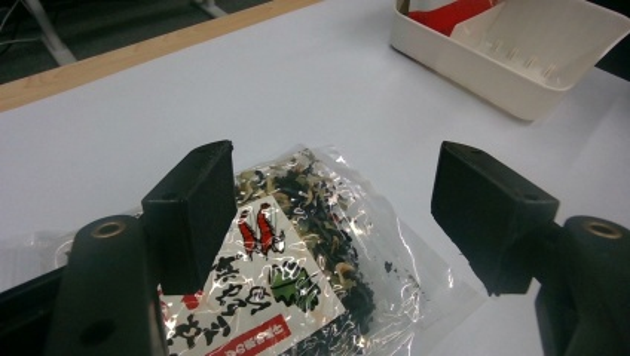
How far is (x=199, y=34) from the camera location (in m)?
0.43

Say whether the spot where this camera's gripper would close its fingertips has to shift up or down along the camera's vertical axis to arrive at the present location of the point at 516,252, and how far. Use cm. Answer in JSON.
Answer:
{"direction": "down", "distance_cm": 2.3}

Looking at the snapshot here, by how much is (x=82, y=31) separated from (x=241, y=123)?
1686mm

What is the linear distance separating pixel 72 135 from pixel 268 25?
0.28 meters

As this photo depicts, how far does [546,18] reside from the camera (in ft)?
1.32

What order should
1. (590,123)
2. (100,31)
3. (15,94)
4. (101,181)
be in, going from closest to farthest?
(101,181), (15,94), (590,123), (100,31)

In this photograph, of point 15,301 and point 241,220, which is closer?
point 15,301

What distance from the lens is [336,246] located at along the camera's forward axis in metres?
0.23

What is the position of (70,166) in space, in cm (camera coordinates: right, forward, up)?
(-20.3, 26.6, 1.0)

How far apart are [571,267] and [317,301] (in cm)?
15.4

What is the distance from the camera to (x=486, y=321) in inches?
8.82

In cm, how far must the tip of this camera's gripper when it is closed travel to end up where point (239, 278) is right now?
12.5

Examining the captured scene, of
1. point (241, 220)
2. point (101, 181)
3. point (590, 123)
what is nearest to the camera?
point (241, 220)

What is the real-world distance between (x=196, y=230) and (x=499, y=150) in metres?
0.34

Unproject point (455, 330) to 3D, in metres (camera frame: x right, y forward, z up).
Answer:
(0.096, 0.218, -0.103)

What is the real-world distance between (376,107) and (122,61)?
0.30 metres

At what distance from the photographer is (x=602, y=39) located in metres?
0.38

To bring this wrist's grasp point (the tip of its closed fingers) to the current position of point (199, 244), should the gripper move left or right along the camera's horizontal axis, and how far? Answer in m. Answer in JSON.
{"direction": "left", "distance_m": 0.033}

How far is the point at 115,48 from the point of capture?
1.45 m

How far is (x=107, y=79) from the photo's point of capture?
340mm

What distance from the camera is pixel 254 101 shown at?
1.123ft

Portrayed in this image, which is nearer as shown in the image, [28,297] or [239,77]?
[28,297]

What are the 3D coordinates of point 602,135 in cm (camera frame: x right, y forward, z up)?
(33.4, 37.1, 5.0)

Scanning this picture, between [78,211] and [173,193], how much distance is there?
22.2cm

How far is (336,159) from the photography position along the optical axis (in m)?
0.30

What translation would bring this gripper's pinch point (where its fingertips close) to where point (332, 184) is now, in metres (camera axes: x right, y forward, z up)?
(0.009, 0.157, -0.010)

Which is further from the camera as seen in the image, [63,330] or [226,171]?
[226,171]
